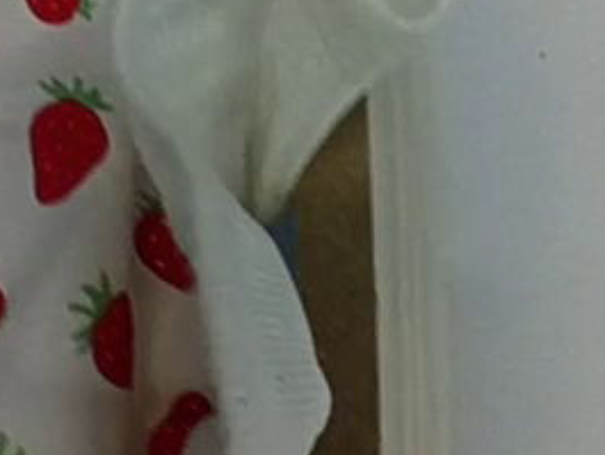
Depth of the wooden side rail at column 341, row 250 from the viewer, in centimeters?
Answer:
11.9
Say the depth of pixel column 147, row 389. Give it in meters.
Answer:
0.130
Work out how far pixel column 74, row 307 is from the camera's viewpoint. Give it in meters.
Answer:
0.128
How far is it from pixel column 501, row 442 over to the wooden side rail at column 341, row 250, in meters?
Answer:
0.126
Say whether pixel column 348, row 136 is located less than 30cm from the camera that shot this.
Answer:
Yes.
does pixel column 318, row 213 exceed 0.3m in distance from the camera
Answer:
No.
